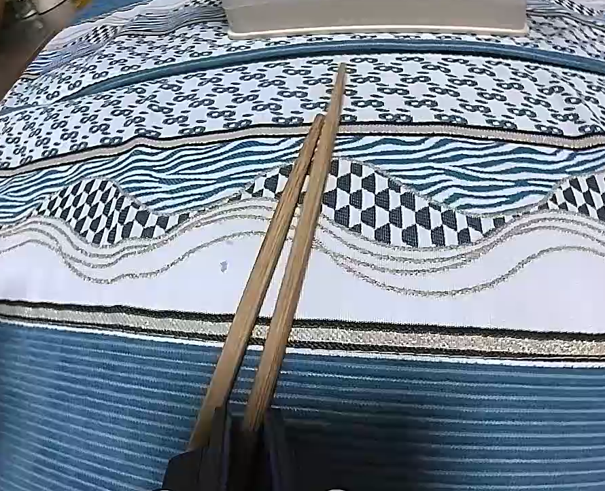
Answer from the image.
Prompt: Distance between the surface at (531, 451) and the surface at (103, 260) please
a. 18.1 cm
b. 10.8 cm
c. 30.4 cm
d. 6.4 cm
Response: a

Prompt: What's the distance between the surface at (451, 317) and the surface at (263, 367)?
a. 12.6 cm
b. 6.5 cm
Response: b

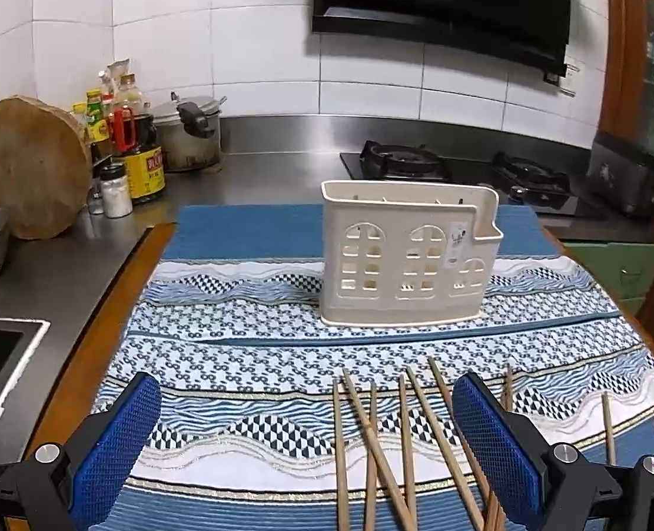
Prompt: Distance between the surface at (602, 357) and the surface at (83, 47) please
a. 126.3 cm
b. 203.5 cm
c. 48.6 cm
d. 78.3 cm
Response: a

Prompt: What's the distance between the surface at (338, 214) and the surface at (520, 178)?
a. 167.0 cm
b. 87.3 cm
c. 45.6 cm
Response: b

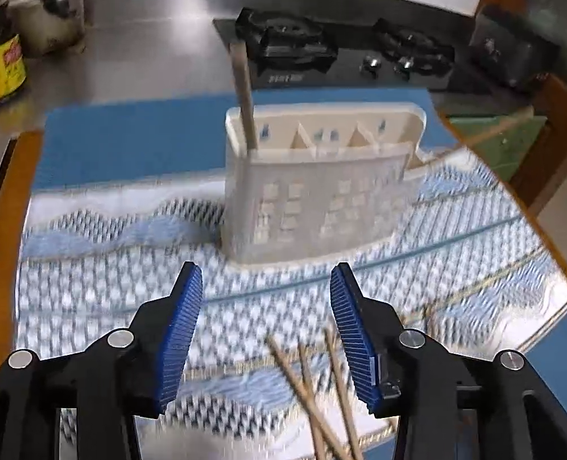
Prompt: Distance between the surface at (456, 23) and the surface at (409, 350) please
a. 150.8 cm
b. 313.9 cm
c. 653.1 cm
d. 72.5 cm
Response: a

Prompt: What's the distance between the surface at (203, 339) and the surface at (301, 332)?
a. 18.9 cm
b. 8.9 cm
c. 6.1 cm
d. 13.0 cm
Response: b

